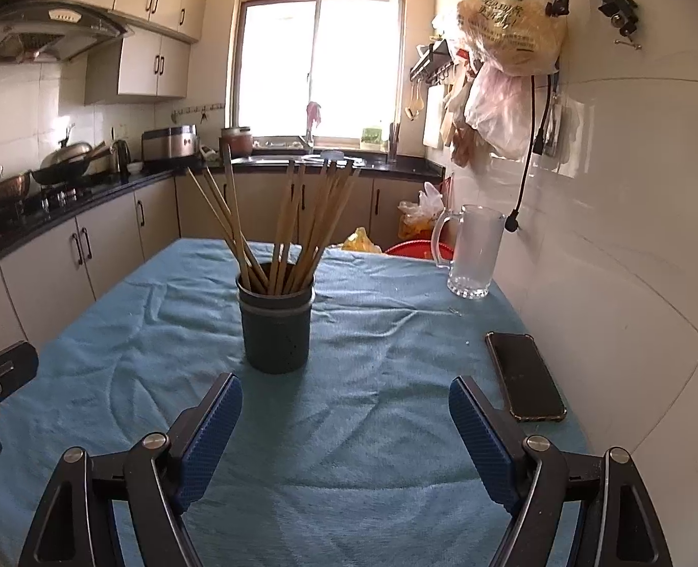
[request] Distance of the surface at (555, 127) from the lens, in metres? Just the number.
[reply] 0.488
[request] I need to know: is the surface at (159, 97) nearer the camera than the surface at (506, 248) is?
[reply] no
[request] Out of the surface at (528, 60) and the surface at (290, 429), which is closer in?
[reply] surface at (290, 429)
